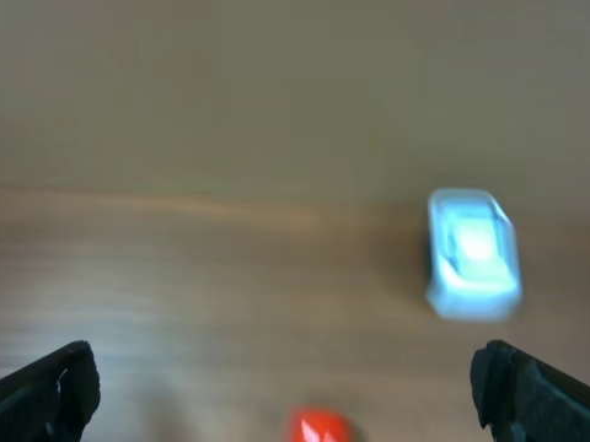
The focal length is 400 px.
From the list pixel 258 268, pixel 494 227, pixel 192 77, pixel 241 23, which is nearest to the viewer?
pixel 241 23

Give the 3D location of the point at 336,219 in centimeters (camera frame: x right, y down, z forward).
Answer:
(6.0, -0.3, 59.0)

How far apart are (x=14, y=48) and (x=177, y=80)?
0.169 m

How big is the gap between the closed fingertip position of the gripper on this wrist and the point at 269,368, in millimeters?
391

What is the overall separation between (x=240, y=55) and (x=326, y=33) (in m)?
0.089

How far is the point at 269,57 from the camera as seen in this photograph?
0.400 metres

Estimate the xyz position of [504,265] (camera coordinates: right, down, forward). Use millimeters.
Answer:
(246, 53, 468)

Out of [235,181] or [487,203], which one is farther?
[235,181]

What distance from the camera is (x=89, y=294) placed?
51.2cm

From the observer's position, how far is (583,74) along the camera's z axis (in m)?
0.391

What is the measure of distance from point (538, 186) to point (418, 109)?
217 mm

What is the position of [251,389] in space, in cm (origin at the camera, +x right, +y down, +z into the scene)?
(-4.9, 19.0, 44.6)

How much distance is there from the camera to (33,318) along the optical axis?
49.0cm

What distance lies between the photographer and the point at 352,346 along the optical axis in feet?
1.568

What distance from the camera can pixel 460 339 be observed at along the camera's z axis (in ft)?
1.591

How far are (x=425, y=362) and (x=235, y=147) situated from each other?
1.145 ft

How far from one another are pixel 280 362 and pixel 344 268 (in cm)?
15.3

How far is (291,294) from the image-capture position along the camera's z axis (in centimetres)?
51.8

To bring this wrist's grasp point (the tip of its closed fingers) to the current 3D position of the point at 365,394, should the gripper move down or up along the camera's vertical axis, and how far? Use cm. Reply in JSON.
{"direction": "down", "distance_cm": 16.1}

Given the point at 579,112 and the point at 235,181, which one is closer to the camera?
the point at 579,112

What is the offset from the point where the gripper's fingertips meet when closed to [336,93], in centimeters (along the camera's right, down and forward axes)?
(4.6, -17.1, 33.5)

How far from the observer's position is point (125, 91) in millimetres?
445

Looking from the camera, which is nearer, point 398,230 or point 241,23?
point 241,23

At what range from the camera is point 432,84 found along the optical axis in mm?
413

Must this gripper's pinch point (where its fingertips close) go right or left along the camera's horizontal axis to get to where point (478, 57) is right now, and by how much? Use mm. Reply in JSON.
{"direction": "right", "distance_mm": 179}

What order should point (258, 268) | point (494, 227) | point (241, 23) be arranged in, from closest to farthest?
1. point (241, 23)
2. point (494, 227)
3. point (258, 268)

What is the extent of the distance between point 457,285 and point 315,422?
222 millimetres
